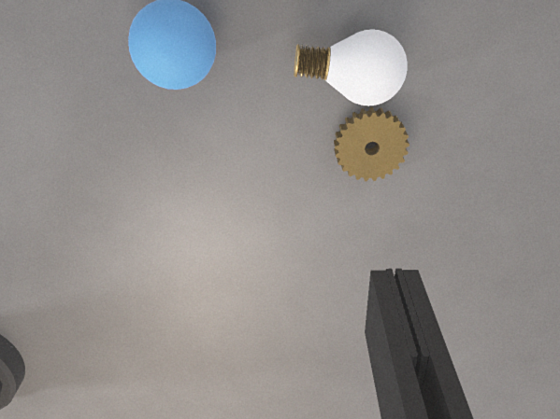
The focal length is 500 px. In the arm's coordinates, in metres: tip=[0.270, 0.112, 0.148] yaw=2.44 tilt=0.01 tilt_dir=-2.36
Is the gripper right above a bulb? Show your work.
Bulb: at (357, 66)
Going straight down, the gripper lands at: (327, 76)
Offset right in the image: about 0.013 m
Offset up in the image: about 0.007 m
Image right, in the arm's axes = (cos(yaw), sin(yaw)) = (cos(2.44), sin(2.44)) = (-0.764, 0.645)
Image up, in the arm's axes = (-sin(yaw), cos(yaw)) = (-0.645, -0.764)
Move = offset right * image right + offset up * image up = 0.013 * (-0.764, 0.645) + 0.007 * (-0.645, -0.764) = (-0.014, 0.003) m
Goal = tip + move = (0.270, 0.112) + (-0.014, 0.003) = (0.256, 0.115) m
Distance to move = sqrt((-0.014)^2 + 0.003^2) = 0.014 m
Lined up (within 0.02 m)? 0.014 < 0.02, so yes
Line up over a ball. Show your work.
Ball: at (172, 44)
Going straight down, the gripper lands at: (327, 76)
Offset right in the image: about -0.074 m
Offset up in the image: about 0.020 m
Image right, in the arm's axes = (cos(yaw), sin(yaw)) = (cos(2.44), sin(2.44)) = (-0.764, 0.645)
Image up, in the arm's axes = (-sin(yaw), cos(yaw)) = (-0.645, -0.764)
Move = offset right * image right + offset up * image up = -0.074 * (-0.764, 0.645) + 0.020 * (-0.645, -0.764) = (0.044, -0.063) m
Goal = tip + move = (0.270, 0.112) + (0.044, -0.063) = (0.314, 0.049) m
Distance to move = sqrt(0.044^2 + (-0.063)^2) = 0.077 m
Lined up before the move (within 0.02 m)? 0.077 >= 0.02, so no
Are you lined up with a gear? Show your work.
Gear: at (366, 132)
Going straight down, the gripper lands at: (327, 76)
Offset right in the image: about 0.025 m
Offset up in the image: about -0.038 m
Image right, in the arm's axes = (cos(yaw), sin(yaw)) = (cos(2.44), sin(2.44)) = (-0.764, 0.645)
Image up, in the arm's axes = (-sin(yaw), cos(yaw)) = (-0.645, -0.764)
Move = offset right * image right + offset up * image up = 0.025 * (-0.764, 0.645) + (-0.038) * (-0.645, -0.764) = (0.005, 0.045) m
Goal = tip + move = (0.270, 0.112) + (0.005, 0.045) = (0.275, 0.157) m
Distance to move = sqrt(0.005^2 + 0.045^2) = 0.045 m
Lined up (within 0.02 m)? 0.045 >= 0.02, so no
